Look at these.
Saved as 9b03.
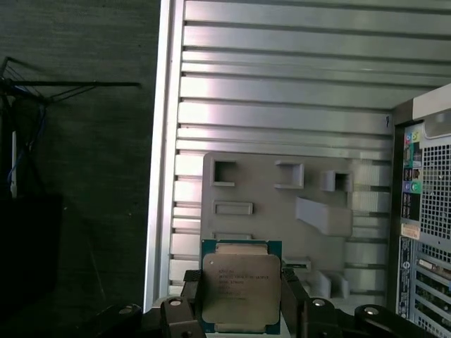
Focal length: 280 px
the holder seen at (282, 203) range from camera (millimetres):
418
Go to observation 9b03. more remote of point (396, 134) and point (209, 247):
point (396, 134)
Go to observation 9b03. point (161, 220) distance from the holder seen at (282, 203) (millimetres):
186
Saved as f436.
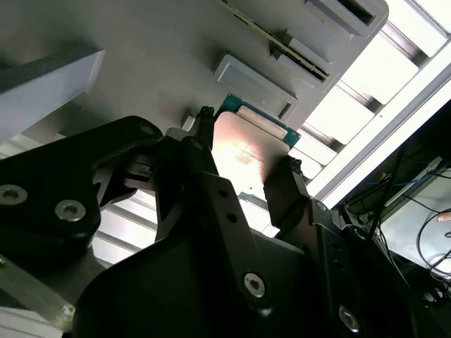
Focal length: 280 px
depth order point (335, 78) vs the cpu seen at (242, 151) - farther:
point (335, 78)
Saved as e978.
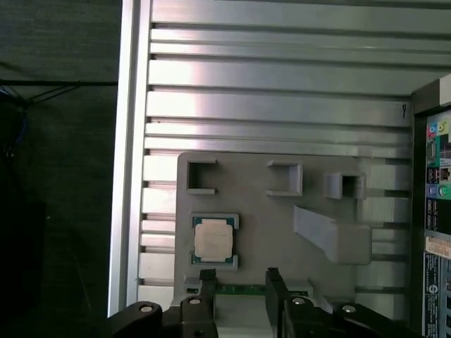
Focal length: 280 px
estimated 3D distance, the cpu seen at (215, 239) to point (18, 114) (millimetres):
1186
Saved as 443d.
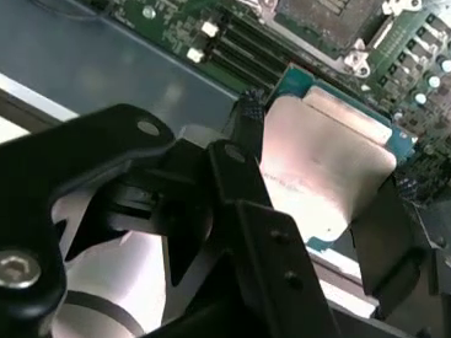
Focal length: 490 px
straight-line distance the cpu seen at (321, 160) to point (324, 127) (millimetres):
11
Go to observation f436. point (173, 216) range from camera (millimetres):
94
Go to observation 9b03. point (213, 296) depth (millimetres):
151
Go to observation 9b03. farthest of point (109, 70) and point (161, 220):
point (109, 70)
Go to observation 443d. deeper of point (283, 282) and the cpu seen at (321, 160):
cpu seen at (321, 160)
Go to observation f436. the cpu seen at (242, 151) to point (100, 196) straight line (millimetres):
75
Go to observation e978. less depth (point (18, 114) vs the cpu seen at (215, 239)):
cpu seen at (215, 239)
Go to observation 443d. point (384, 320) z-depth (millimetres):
112
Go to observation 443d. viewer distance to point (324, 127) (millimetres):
138
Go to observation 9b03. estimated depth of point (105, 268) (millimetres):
1265
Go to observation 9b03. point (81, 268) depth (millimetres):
1266
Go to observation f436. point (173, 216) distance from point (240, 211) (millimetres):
25
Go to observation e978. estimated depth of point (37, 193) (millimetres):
1196
